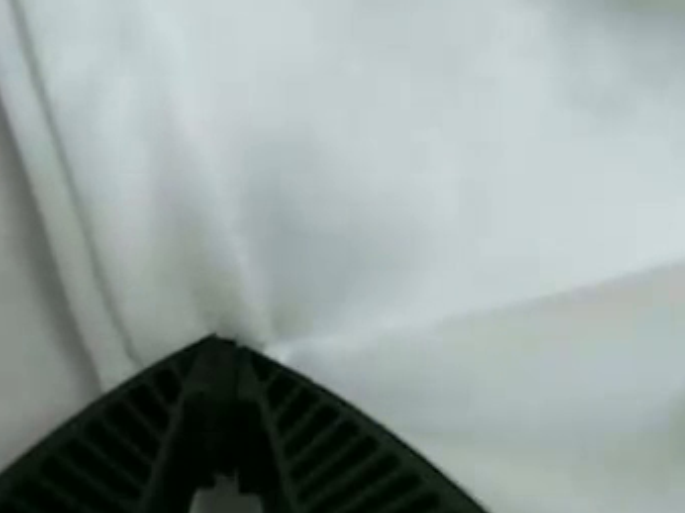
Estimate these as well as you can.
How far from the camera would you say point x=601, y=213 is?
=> The camera is 12.9 cm from point x=601, y=213.
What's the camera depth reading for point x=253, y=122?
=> 12.2 cm from the camera.
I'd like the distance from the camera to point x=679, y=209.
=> Depth: 12.9 cm.
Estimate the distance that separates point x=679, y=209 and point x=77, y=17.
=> Just about 8.6 cm.
